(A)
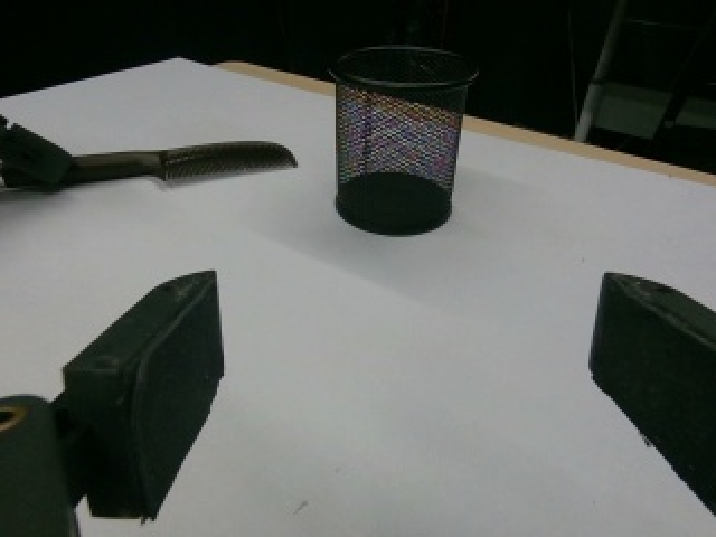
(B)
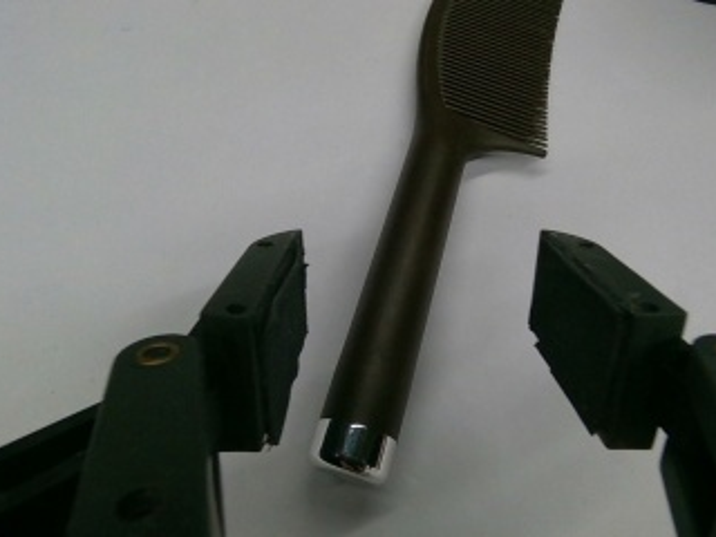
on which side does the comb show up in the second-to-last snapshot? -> left
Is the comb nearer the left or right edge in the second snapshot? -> right
